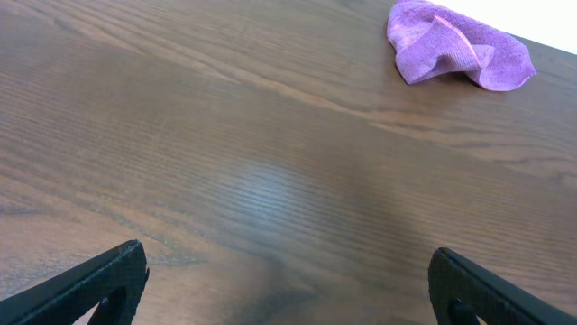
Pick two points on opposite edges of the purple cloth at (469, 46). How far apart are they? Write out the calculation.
Real span ≈ 18.9 cm
Endpoints: (388, 39), (528, 51)
Span in pixels = sqrt((528 - 388)^2 + (51 - 39)^2) = 141 px
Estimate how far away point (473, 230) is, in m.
0.256
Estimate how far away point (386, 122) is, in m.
0.316
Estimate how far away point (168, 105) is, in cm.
26.9
